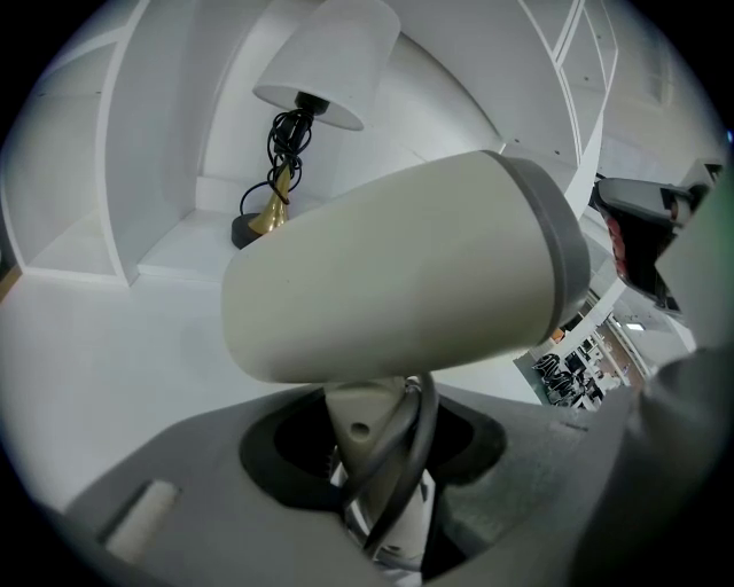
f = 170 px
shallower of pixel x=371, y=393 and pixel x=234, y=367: pixel x=371, y=393
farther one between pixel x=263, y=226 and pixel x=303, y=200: pixel x=303, y=200
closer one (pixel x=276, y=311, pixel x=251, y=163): pixel x=276, y=311
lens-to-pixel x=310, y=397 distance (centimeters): 8
